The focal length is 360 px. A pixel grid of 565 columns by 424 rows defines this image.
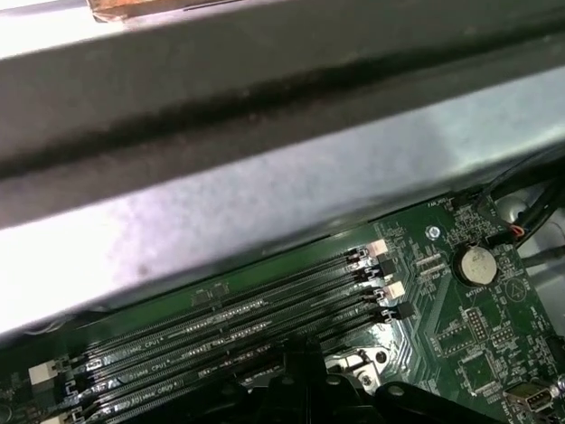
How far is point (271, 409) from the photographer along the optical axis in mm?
91

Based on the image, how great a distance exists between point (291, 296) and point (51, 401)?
0.10 m

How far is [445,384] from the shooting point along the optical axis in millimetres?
173

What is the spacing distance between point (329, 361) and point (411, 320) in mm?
47

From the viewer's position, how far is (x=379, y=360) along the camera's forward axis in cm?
17.2

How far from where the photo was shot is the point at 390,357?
0.17m

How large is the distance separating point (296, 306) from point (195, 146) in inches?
6.01

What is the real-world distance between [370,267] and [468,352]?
0.07 m

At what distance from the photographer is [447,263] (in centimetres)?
18.8

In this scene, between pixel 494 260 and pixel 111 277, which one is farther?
pixel 494 260

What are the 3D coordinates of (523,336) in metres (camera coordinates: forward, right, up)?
(0.185, 0.126, -0.065)

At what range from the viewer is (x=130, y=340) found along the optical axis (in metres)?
0.16

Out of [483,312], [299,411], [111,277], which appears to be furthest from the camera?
[483,312]

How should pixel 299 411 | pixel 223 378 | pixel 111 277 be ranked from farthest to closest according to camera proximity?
pixel 223 378 > pixel 299 411 > pixel 111 277

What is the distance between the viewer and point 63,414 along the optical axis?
134 millimetres

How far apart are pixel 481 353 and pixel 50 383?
19.5 centimetres

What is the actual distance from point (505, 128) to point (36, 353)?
0.19 m

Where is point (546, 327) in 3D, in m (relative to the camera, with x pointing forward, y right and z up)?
(0.188, 0.140, -0.061)

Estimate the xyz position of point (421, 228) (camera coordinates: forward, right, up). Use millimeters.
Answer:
(191, 74, -9)

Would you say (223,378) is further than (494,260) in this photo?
No

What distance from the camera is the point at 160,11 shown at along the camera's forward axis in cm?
21.7

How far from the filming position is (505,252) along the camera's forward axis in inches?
7.67

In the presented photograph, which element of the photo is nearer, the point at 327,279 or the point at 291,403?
the point at 291,403
